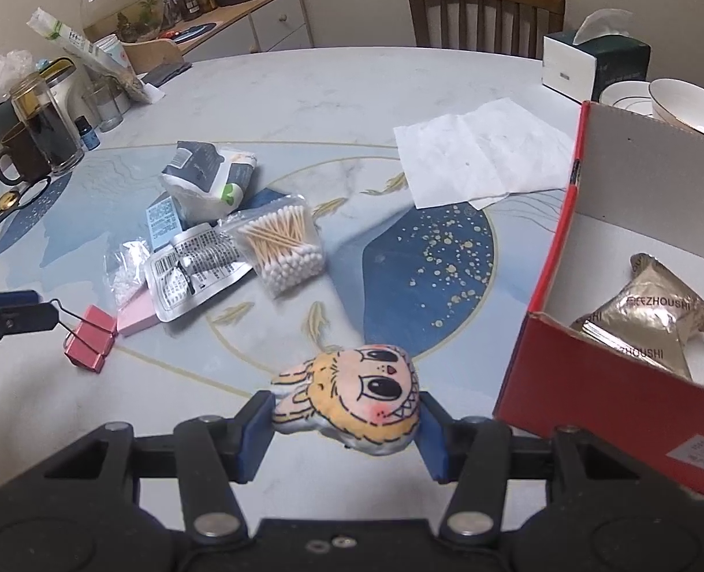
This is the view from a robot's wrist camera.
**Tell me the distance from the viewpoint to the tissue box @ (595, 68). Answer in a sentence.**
I'd estimate 39.9 cm.

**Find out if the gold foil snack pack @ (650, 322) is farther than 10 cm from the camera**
Yes.

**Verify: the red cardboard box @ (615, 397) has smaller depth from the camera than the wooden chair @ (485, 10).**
Yes.

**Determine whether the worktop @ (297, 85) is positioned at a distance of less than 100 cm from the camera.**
Yes.

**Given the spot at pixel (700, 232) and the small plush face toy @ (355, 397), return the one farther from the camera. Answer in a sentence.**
It would be the spot at pixel (700, 232).

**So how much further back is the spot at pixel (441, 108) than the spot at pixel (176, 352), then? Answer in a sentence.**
The spot at pixel (441, 108) is farther by 16.5 cm.

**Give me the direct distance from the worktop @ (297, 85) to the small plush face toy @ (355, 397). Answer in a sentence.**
It comes to 56.9 cm.

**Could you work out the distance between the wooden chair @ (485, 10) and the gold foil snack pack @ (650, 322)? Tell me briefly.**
Roughly 114.1 cm in a straight line.

